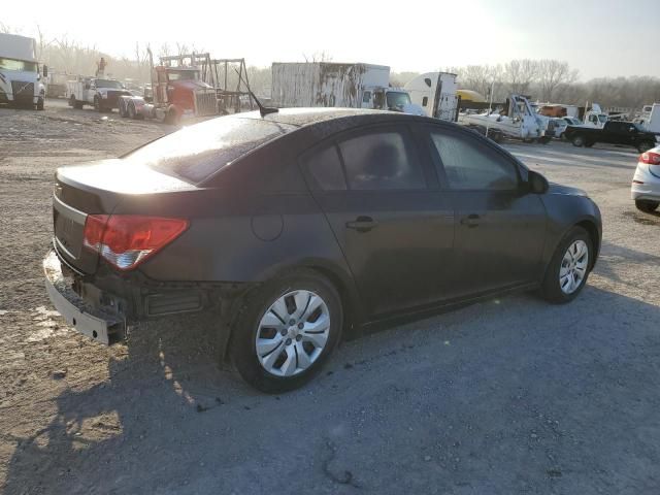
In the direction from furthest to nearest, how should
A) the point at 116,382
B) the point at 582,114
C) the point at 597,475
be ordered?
the point at 582,114, the point at 116,382, the point at 597,475

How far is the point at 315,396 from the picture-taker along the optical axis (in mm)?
3084

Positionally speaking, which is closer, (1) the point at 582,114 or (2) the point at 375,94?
(2) the point at 375,94

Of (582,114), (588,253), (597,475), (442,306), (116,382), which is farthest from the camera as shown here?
(582,114)

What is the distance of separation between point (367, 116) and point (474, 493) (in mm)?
2274

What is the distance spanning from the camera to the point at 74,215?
2.90 meters

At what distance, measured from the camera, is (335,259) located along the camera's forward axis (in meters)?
3.03

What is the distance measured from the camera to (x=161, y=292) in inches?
104

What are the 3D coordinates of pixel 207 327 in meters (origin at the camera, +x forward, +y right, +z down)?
(3.55, -0.83, 0.55)

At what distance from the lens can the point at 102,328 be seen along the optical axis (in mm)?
2590

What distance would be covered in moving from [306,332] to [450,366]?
1.09 metres

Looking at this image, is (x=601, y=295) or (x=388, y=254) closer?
(x=388, y=254)

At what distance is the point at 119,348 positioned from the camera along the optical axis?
11.3 ft

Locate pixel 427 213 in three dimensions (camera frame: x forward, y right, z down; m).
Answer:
(3.46, 0.65, -0.22)

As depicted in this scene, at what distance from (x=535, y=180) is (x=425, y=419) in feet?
7.22

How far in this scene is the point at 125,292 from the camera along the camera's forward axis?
262 cm

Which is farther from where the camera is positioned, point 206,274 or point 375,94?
point 375,94

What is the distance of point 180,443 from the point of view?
259 centimetres

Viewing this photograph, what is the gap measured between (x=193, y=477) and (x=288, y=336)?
909mm

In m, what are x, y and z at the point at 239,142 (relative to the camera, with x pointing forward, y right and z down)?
(3.16, -0.55, -0.64)

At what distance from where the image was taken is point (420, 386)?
3244 millimetres

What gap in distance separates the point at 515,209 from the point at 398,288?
127 cm

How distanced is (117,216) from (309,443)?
4.96ft
